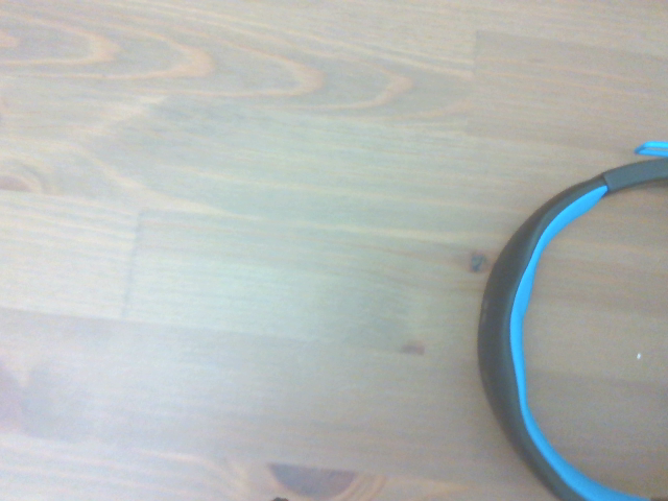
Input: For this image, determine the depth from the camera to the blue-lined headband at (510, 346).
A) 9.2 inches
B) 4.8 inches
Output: A) 9.2 inches
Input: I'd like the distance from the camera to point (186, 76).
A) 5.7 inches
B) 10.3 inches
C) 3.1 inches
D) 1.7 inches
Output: B) 10.3 inches
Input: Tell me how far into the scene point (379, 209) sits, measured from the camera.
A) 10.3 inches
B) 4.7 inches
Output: A) 10.3 inches
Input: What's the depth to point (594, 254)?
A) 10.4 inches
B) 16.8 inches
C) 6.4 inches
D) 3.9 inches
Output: A) 10.4 inches
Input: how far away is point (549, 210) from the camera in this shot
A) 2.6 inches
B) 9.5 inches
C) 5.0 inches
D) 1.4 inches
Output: B) 9.5 inches
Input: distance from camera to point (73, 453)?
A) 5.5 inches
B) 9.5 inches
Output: B) 9.5 inches
